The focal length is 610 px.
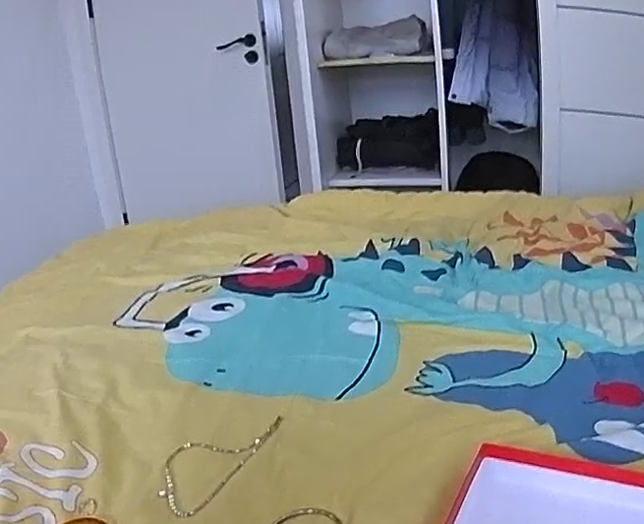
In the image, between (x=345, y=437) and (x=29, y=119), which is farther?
(x=29, y=119)

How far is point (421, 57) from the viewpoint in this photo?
170.9 centimetres

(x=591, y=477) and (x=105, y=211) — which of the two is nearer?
(x=591, y=477)

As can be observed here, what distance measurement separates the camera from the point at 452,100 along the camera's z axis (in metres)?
1.705

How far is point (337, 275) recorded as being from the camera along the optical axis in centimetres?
99.4

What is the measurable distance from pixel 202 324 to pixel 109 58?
195.5 centimetres

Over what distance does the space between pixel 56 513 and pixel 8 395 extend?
0.287 meters

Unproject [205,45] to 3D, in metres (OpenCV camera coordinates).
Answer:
(-0.424, -0.843, 2.194)

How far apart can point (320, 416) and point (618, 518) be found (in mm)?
327

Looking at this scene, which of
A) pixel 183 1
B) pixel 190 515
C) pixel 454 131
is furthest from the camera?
pixel 183 1

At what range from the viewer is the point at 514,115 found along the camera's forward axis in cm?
163.3

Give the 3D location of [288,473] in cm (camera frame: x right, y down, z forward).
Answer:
(-3.2, 20.1, 55.4)

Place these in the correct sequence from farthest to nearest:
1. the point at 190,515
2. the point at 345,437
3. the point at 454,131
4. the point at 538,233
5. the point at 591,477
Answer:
the point at 454,131 > the point at 538,233 > the point at 345,437 > the point at 190,515 > the point at 591,477

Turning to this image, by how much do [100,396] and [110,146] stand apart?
208.4 cm

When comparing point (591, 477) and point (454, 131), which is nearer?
point (591, 477)

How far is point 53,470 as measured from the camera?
22.79 inches

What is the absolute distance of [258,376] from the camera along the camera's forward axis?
729 millimetres

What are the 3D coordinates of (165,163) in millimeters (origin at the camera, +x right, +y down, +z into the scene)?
(-644, -431, 2481)

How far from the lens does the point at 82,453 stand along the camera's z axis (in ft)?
1.984

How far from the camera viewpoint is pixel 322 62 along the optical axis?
1779 millimetres

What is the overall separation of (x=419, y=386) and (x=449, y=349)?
9.5 centimetres

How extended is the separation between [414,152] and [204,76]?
0.901 meters

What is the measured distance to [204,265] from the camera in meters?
1.147
